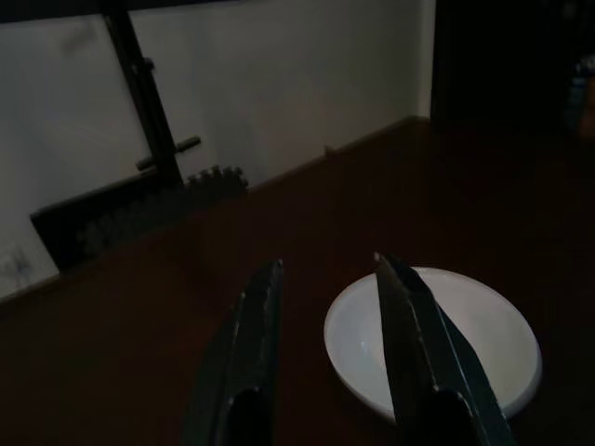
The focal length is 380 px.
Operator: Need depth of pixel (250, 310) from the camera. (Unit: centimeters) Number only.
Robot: 8.1
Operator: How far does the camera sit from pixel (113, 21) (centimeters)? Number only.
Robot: 94.2
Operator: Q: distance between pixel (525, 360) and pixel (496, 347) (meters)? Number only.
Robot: 0.023
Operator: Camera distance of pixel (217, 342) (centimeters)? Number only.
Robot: 7.5
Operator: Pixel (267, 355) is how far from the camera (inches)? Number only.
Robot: 2.8
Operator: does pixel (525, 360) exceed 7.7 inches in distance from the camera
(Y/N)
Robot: Y.
